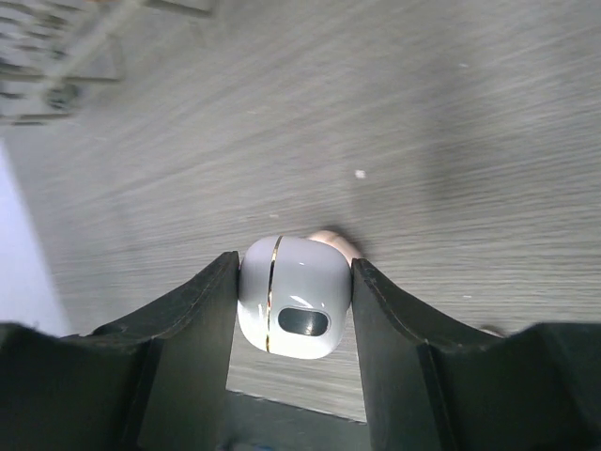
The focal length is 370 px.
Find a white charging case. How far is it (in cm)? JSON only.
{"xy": [295, 287], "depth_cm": 13.3}
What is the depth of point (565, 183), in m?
0.172
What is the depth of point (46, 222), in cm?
54.0
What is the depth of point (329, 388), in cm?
29.6
